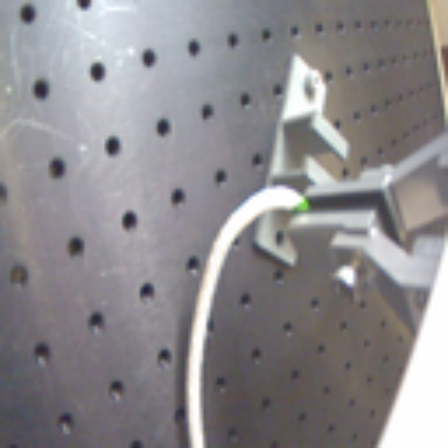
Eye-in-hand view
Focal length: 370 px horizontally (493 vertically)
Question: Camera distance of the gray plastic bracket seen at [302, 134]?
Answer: 19.1 cm

